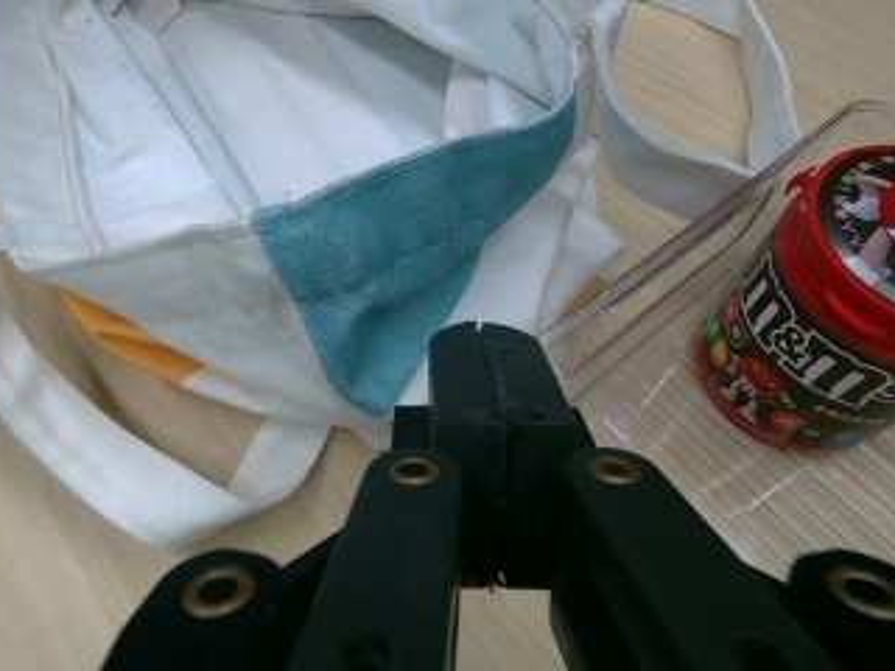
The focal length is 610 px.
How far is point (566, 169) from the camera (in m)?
0.205
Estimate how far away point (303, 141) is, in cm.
27.7
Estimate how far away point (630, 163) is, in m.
0.175
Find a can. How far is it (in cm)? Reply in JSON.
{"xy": [865, 317], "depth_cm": 14.6}
